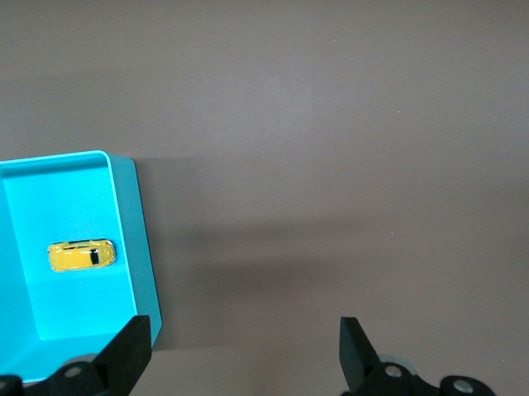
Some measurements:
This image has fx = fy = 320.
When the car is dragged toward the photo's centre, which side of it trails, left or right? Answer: left
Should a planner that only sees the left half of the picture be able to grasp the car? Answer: yes
